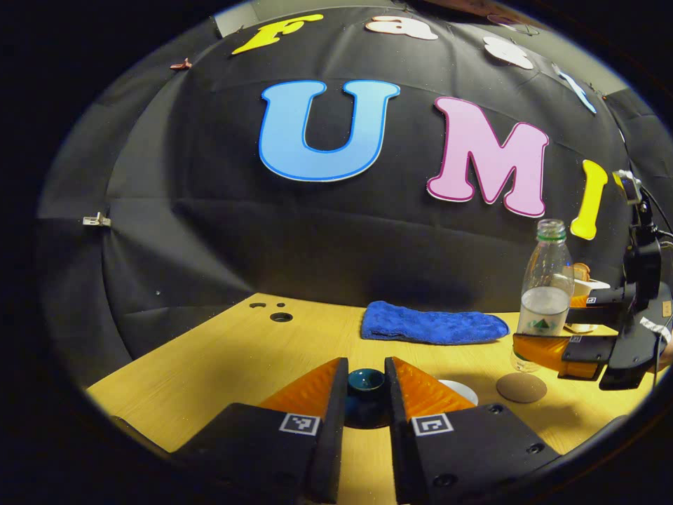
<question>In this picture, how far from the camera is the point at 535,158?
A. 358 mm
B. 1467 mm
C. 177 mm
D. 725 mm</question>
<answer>A</answer>
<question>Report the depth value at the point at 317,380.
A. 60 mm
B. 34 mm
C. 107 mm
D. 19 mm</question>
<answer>C</answer>
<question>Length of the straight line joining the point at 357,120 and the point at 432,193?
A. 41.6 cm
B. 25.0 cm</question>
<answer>B</answer>
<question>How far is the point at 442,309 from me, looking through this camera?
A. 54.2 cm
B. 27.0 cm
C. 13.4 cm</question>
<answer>A</answer>
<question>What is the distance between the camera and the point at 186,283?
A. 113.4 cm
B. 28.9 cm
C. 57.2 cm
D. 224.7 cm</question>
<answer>C</answer>
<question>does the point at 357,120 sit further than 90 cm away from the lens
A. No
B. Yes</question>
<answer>A</answer>
